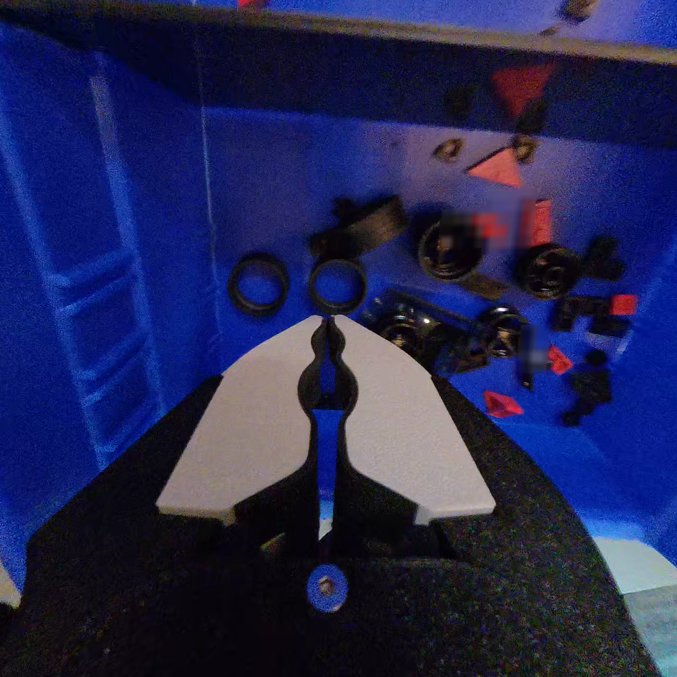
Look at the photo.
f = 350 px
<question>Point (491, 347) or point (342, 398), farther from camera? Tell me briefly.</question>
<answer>Point (491, 347) sits farther back.</answer>
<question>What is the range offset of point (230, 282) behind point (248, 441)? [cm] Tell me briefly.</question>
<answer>By about 6.6 centimeters.</answer>
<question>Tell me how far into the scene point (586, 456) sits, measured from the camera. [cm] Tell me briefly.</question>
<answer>16.9 centimeters or so.</answer>
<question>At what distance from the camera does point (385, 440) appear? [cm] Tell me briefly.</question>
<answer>Approximately 7.7 centimeters.</answer>
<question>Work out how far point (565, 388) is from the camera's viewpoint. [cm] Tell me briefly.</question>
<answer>The camera is 17.4 centimeters from point (565, 388).</answer>
